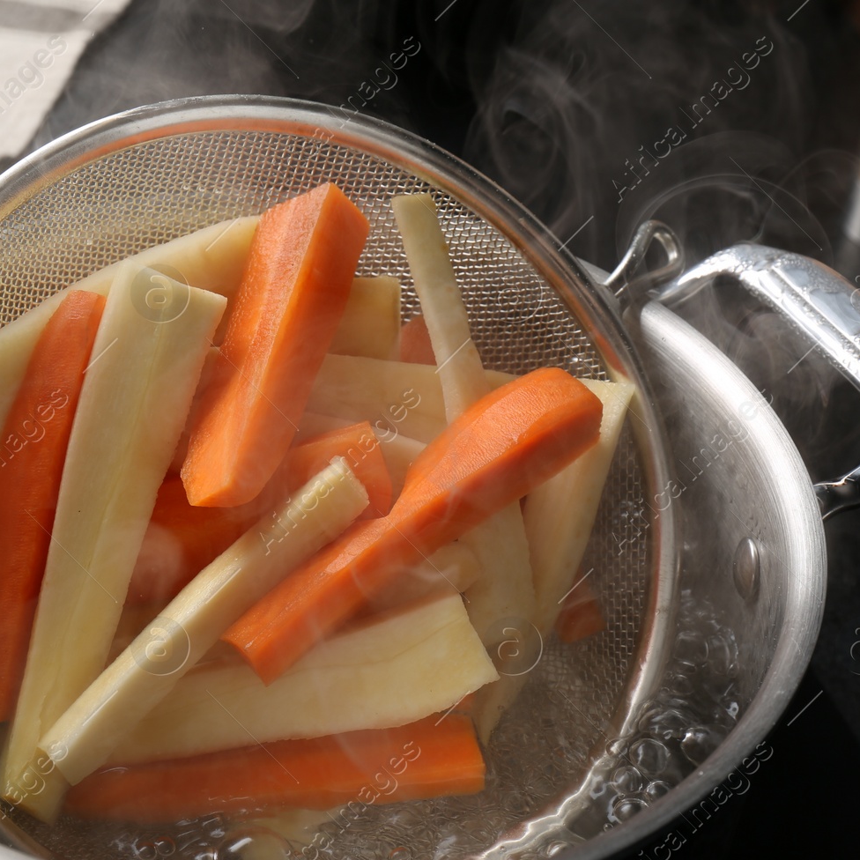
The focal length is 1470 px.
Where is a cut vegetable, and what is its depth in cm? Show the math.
Pixel: (106, 502)
Opposite edges: (17, 803), (169, 282)
Span in the image = sqrt((169 - 17)**2 + (803 - 282)**2) = 543 px
Physical span ~ 11.5 cm
Depth = focal length * physical span / span in the image = 1470 * 11.5 / 543 = 31.1 cm
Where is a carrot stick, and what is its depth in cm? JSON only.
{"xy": [21, 519], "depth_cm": 32.0}
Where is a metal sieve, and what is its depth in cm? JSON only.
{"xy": [165, 204], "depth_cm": 37.7}
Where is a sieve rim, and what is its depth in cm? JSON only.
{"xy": [21, 192], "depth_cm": 33.6}
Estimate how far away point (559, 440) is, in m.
0.323
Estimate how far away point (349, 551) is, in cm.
31.6
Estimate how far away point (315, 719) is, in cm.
31.1
